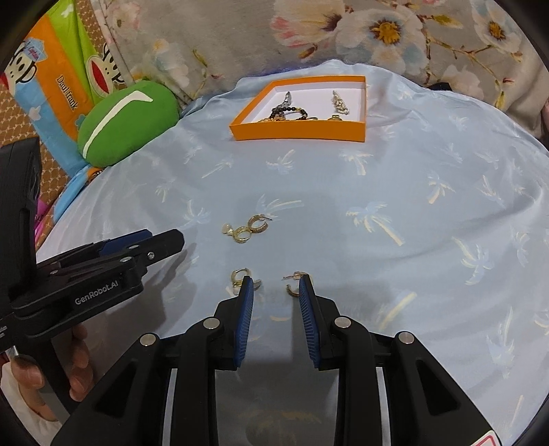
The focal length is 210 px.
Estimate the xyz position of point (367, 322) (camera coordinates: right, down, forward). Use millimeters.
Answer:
(55, 55, 110)

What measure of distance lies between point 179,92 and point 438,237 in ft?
2.411

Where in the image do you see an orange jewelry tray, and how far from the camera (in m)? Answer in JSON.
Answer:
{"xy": [298, 132], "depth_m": 0.273}

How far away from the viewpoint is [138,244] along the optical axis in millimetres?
118

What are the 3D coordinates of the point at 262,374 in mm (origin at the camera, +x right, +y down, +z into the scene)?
(-8, 83, 102)

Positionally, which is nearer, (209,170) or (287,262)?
(287,262)

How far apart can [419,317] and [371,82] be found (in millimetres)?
430

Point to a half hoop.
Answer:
(294, 284)

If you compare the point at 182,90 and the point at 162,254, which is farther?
the point at 182,90

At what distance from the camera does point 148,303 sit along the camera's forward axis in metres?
0.148

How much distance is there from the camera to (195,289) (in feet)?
0.495

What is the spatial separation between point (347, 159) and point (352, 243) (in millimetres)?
121

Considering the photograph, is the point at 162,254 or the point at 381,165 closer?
the point at 162,254

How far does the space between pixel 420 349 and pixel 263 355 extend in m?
0.087

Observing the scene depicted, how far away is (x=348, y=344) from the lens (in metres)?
0.064

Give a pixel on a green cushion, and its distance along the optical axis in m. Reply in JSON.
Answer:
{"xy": [126, 120], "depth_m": 0.437}

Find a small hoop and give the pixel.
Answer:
[240,276]

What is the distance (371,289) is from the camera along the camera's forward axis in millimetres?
124

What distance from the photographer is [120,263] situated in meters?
0.083

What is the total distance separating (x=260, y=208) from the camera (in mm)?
198

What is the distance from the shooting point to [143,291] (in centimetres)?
15.7
